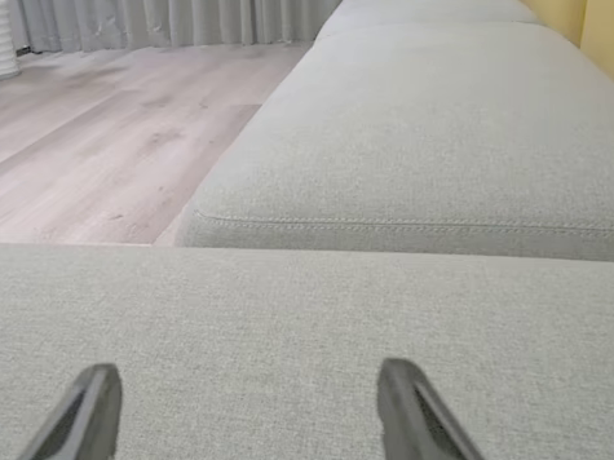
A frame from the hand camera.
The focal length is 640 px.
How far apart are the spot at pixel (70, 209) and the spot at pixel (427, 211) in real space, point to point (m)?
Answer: 1.206 meters
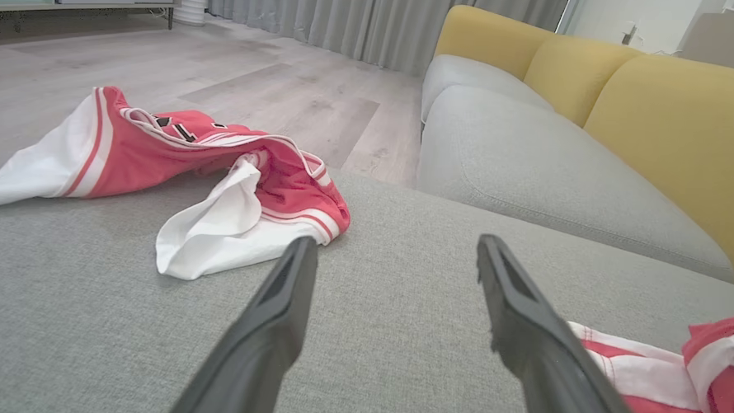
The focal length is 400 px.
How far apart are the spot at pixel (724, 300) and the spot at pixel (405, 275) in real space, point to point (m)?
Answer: 0.401 meters
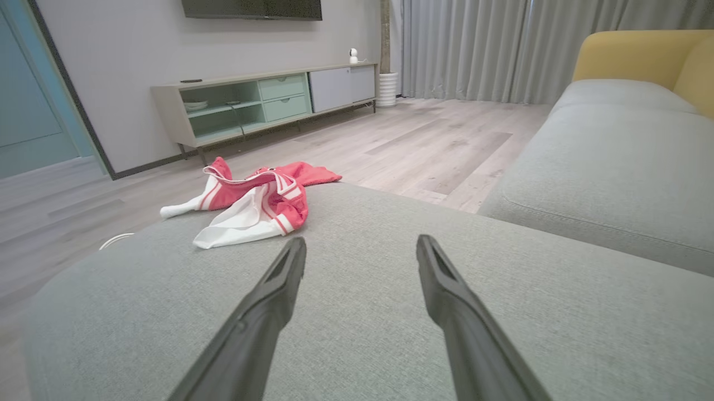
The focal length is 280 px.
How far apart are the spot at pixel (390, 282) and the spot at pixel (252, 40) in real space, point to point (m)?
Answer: 2.555 meters
